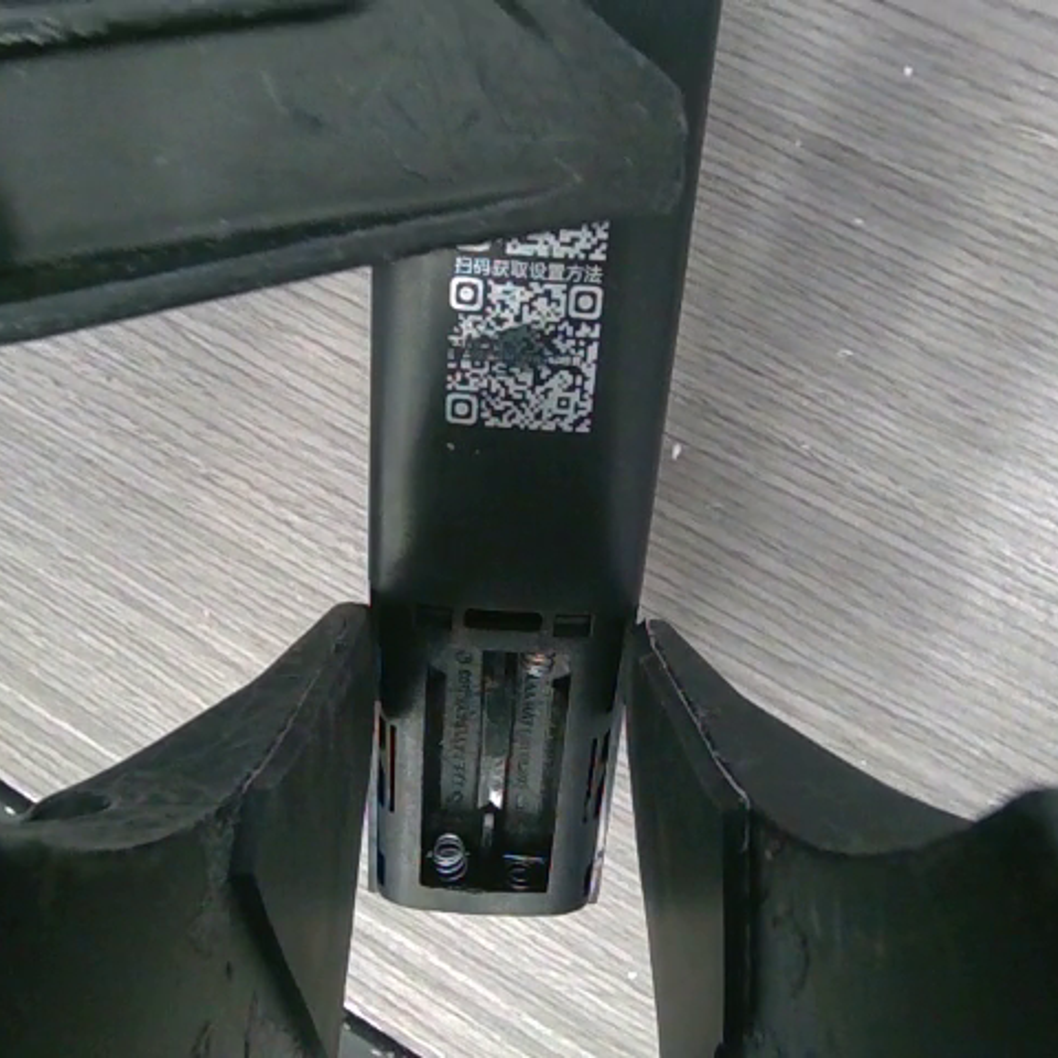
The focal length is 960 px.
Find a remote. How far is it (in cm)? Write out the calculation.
Pixel: (519, 508)
Edges: (373, 430), (657, 466)
Apparent size = √((657 - 373)² + (466 - 430)²) = 286 px
Real size ≈ 3.9 cm
Distance = focal length × real size / apparent size = 960 × 3.9 / 286 = 13.1 cm
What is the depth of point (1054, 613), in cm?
18.0
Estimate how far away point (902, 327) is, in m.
0.175
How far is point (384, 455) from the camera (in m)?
0.127
